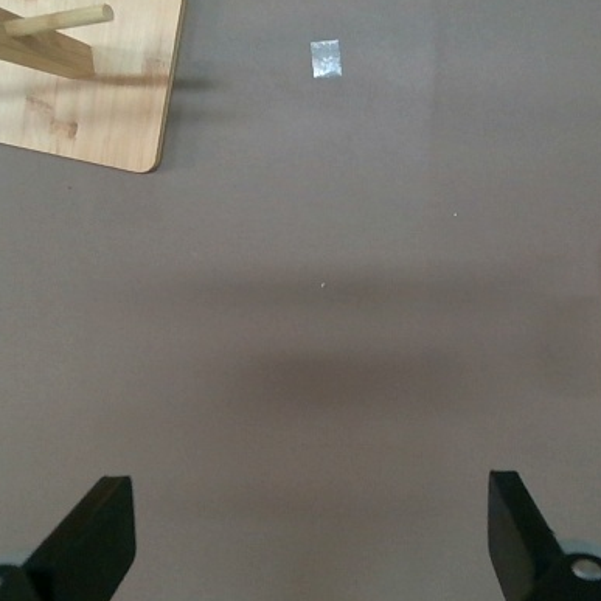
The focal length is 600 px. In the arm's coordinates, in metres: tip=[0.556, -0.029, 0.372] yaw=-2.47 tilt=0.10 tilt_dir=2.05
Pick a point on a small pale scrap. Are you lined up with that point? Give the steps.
Small pale scrap: pixel (328, 58)
Spot straight below the gripper: (348, 252)
Gap right in the picture ≈ -0.014 m
Gap up in the picture ≈ 0.167 m
Picture right, in the arm's axes = (cos(yaw), sin(yaw)) = (cos(-2.47), sin(-2.47)) = (-0.783, -0.622)
Picture up, in the arm's axes = (-sin(yaw), cos(yaw)) = (0.622, -0.783)
Move = gap right × picture right + gap up × picture up = -0.014 × (-0.783, -0.622) + 0.167 × (0.622, -0.783) = (0.115, -0.122) m
Goal = tip + move = (0.556, -0.029) + (0.115, -0.122) = (0.671, -0.151) m
Length of the move = √(0.115² + (-0.122)²) = 0.168 m
Lined up (within 0.02 m)? 0.168 ≥ 0.02, so no
